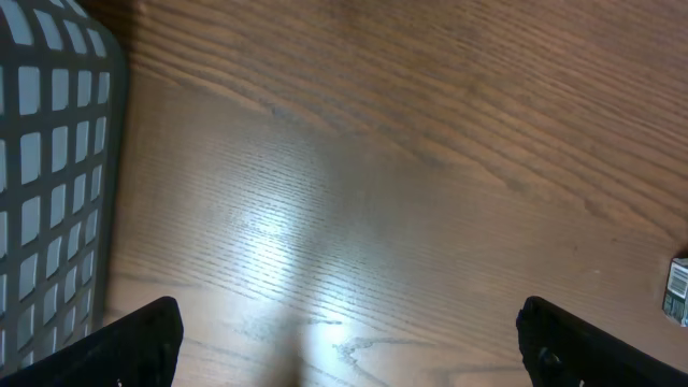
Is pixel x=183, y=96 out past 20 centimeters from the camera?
Yes
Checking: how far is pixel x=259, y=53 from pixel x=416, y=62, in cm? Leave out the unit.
12.9
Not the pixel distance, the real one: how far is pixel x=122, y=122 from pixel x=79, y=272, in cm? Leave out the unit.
12.4
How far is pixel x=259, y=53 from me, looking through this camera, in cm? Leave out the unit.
28.4
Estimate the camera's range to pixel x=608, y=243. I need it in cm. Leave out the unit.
34.2
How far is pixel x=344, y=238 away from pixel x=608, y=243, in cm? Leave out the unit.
26.2
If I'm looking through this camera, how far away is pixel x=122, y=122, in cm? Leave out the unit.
28.7
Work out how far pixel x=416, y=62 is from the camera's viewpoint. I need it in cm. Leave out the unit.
28.9
